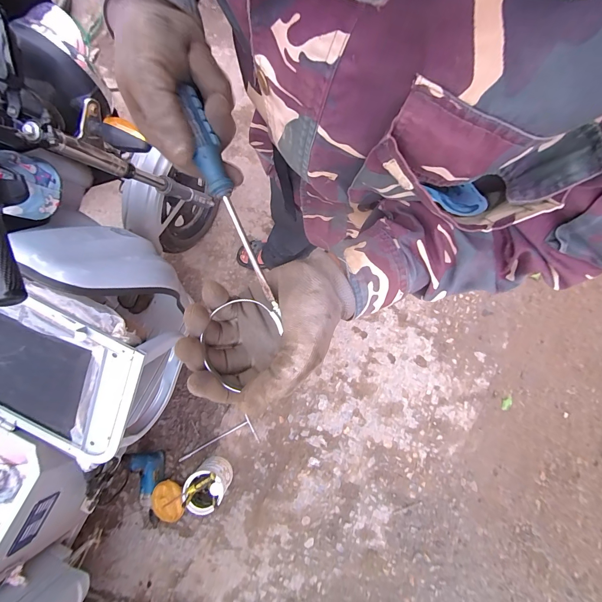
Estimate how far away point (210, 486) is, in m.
1.024
